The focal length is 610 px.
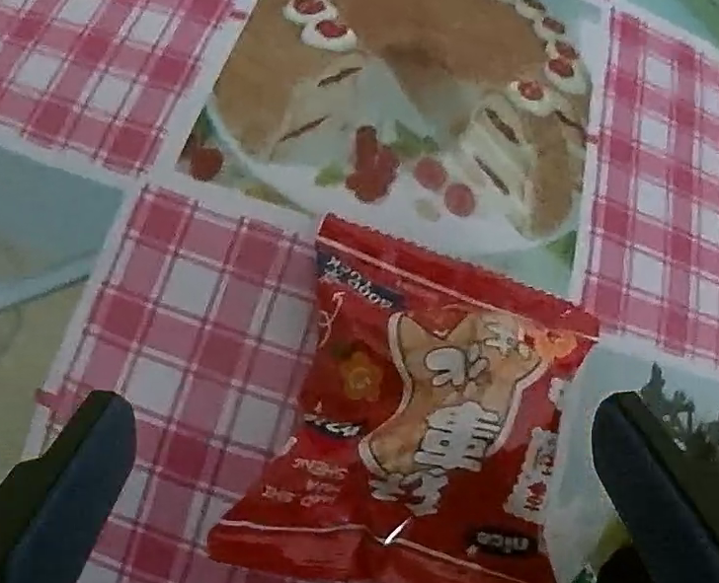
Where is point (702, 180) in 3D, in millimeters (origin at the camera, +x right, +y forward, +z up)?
(120, 185, 36)

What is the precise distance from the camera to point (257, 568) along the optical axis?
0.355 ft

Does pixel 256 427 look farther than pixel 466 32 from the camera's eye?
No

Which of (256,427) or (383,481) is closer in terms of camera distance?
(383,481)

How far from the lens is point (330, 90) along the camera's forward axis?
0.17 meters

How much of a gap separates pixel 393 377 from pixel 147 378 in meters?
0.06

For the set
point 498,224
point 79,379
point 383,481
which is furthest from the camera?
point 498,224

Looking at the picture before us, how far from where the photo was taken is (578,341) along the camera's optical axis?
14.3 cm

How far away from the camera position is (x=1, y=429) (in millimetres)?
130

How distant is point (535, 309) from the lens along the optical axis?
144mm

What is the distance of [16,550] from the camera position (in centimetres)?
6.6

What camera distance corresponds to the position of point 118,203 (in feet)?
0.49

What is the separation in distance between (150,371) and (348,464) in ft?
0.20

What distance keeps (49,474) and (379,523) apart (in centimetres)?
6.1

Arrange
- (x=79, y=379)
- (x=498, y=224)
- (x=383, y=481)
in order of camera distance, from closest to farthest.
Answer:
(x=383, y=481) < (x=79, y=379) < (x=498, y=224)

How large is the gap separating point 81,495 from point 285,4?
6.02 inches

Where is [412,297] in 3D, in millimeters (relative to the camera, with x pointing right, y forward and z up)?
(12, 133, -1)

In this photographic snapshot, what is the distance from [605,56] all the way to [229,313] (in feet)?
0.50

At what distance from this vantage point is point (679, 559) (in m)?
0.08

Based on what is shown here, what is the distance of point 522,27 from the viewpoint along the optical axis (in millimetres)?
186

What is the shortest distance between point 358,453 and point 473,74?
12.6 centimetres

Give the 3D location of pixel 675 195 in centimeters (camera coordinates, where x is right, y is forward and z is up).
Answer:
(10.5, 18.1, 3.0)

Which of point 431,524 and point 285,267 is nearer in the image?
point 431,524
